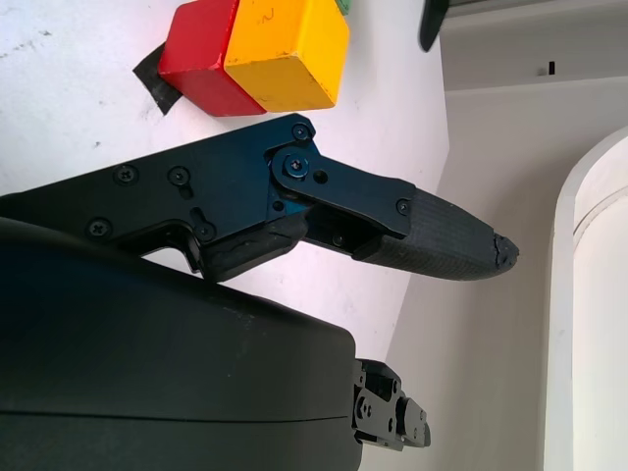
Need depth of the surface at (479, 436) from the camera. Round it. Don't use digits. seventy-five centimetres
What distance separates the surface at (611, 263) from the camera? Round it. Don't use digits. ninety-five centimetres
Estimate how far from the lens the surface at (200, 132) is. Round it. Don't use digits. twenty-six centimetres
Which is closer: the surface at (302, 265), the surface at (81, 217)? the surface at (81, 217)
